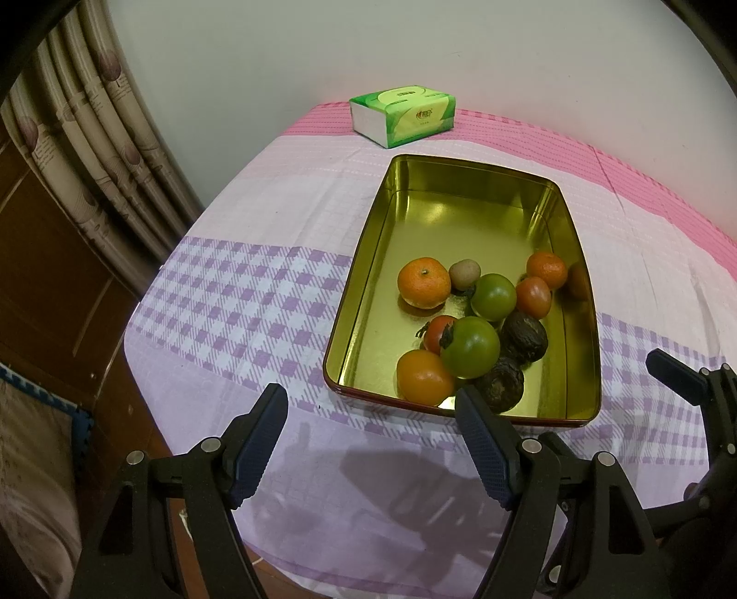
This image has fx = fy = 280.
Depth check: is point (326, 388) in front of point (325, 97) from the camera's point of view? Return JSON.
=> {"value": true}
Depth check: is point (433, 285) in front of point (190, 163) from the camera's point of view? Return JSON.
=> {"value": true}
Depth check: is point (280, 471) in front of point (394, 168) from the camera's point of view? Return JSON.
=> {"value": true}
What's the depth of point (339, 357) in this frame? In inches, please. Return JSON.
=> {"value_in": 7.2}
